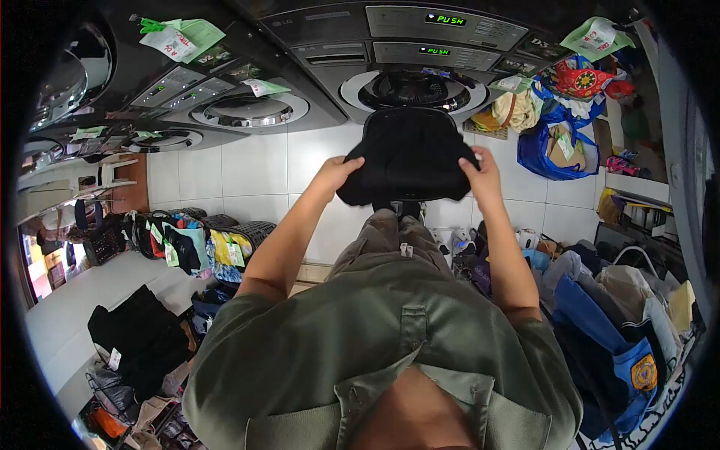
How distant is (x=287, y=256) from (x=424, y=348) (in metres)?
0.250

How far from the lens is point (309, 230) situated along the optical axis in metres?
0.389

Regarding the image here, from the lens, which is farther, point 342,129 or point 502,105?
point 342,129

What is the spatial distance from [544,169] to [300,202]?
4.260ft

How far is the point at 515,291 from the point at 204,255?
4.711ft

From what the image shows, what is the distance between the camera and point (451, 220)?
1.361 metres

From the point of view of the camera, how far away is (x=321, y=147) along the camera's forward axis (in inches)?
49.63

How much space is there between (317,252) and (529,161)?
147.5cm

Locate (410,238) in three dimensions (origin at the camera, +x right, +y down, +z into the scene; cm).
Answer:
(18.7, 2.9, 103.3)

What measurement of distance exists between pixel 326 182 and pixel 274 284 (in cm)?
19.4

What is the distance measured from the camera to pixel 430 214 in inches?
53.11

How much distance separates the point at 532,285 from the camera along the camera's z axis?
0.310 m

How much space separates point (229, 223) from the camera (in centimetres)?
135.4

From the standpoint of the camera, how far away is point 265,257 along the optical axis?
33.7 centimetres

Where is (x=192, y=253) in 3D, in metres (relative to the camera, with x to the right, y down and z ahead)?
(-1.003, 0.118, 1.026)

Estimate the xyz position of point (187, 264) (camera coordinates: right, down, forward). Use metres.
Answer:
(-1.068, 0.186, 1.035)

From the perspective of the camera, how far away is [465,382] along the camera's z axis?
14.9 cm

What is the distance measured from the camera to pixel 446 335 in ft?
0.690

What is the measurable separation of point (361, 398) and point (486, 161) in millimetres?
393
